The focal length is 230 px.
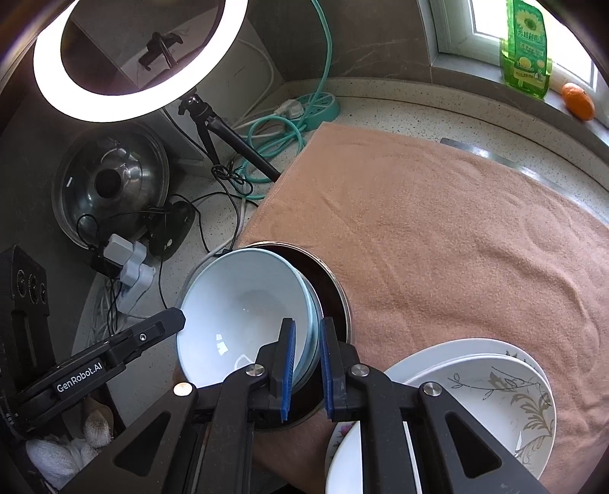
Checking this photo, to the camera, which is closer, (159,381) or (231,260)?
(231,260)

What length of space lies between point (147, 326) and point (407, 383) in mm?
176

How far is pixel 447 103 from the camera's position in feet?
0.953

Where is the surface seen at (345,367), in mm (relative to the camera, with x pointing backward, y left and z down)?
(-81, -15, 39)

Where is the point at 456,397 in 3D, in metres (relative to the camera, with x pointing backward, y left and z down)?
(-0.124, -0.109, 0.097)

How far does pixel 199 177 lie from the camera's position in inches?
18.65

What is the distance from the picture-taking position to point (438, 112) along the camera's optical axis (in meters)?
0.310

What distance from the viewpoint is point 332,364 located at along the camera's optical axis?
3.25 inches

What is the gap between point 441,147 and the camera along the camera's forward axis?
0.790 feet

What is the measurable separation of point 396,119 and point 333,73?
18.8 cm

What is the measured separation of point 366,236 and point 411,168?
108 millimetres

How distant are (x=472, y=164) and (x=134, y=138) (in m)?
0.661

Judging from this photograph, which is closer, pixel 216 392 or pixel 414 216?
pixel 216 392

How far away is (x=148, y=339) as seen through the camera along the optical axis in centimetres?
12.5

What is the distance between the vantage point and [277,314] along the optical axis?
0.156 m

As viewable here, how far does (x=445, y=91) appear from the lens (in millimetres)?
270

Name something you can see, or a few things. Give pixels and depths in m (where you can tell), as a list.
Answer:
- orange [579,101]
- green bottle [525,49]
- steel pot lid [110,182]: 0.336 m
- tan towel [438,228]: 0.204 m
- dark dish [335,300]

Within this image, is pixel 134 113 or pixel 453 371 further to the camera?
pixel 134 113
